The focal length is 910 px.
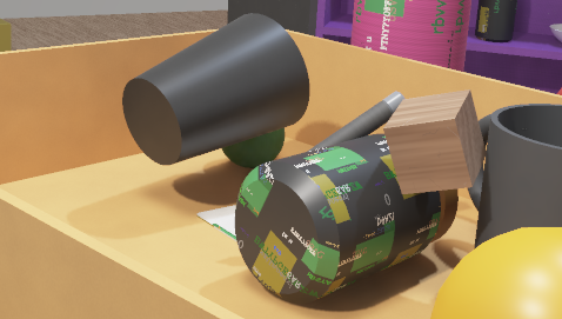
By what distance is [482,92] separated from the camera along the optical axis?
503mm

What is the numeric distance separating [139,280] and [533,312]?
0.110 metres

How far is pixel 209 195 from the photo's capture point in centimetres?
50.6

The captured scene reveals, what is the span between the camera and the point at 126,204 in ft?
1.600

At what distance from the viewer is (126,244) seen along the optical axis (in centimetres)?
43.9

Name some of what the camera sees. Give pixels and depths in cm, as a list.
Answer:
- jar (333, 219): 36.2 cm
- cup (219, 92): 45.8 cm
- cube (435, 143): 36.7 cm

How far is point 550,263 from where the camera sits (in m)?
0.263

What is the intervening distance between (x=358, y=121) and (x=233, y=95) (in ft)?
0.230

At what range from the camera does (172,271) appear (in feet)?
1.358

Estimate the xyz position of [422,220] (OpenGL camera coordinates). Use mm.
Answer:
(63, -27, -403)

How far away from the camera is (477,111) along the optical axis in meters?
0.508

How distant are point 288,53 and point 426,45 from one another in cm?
11.5

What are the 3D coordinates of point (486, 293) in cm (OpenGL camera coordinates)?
(6.0, -4.0, -26.6)

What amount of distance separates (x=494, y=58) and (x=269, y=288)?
160.8 centimetres

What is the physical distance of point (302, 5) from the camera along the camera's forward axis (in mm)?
2910
